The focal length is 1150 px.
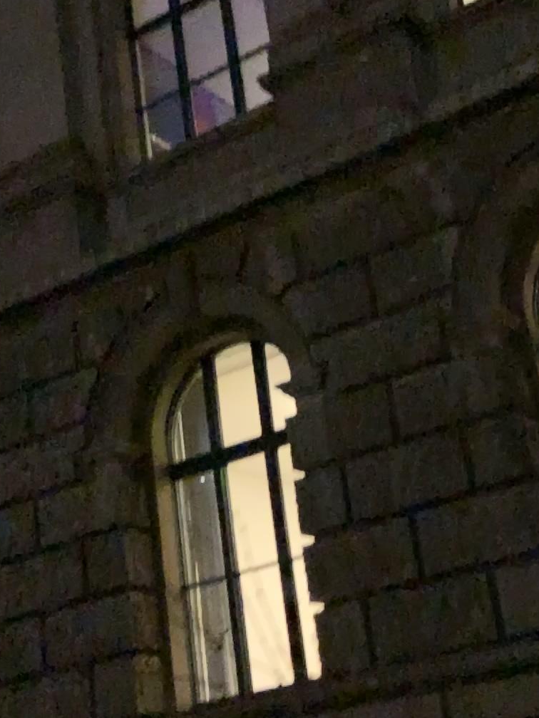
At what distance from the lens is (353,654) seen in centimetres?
116

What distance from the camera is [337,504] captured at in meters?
1.13

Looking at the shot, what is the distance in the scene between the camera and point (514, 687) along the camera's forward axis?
3.76 ft

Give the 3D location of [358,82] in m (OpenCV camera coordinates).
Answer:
(0.07, -0.20, 0.85)

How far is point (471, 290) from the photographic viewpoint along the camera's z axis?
0.93 metres

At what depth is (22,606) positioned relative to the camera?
1071mm

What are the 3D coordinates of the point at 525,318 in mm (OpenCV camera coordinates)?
(199, -32, 880)

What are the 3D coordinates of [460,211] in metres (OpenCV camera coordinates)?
(0.15, -0.12, 0.88)

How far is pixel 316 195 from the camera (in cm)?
92

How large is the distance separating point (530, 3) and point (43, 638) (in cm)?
69

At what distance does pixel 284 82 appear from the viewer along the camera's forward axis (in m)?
0.86

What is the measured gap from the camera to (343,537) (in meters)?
1.14

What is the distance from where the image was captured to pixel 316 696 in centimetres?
120
